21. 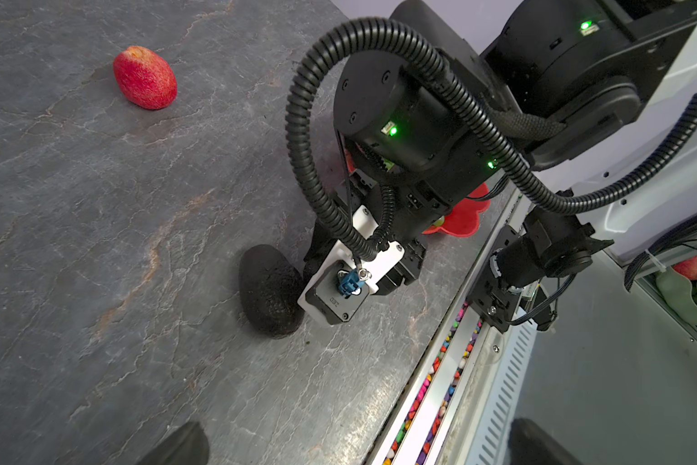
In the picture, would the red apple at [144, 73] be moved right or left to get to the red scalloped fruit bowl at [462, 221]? right
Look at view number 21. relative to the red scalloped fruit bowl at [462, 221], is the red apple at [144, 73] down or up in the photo up
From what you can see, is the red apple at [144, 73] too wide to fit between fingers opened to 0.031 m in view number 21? yes
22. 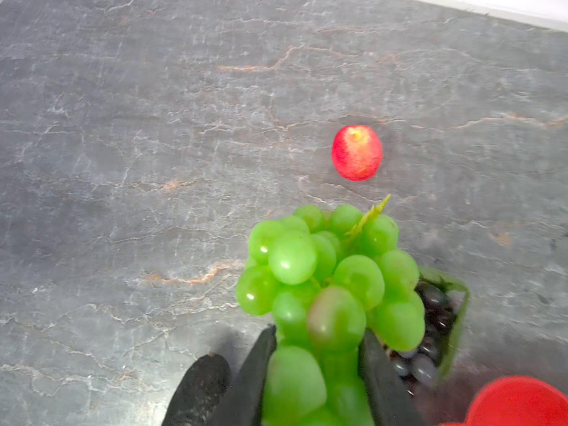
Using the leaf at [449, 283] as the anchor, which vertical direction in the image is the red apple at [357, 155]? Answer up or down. up
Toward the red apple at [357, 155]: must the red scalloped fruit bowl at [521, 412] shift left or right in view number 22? left
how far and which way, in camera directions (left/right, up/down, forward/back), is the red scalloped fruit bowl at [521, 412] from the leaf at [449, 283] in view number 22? 0.046 m to the right, 0.090 m down and 0.028 m back
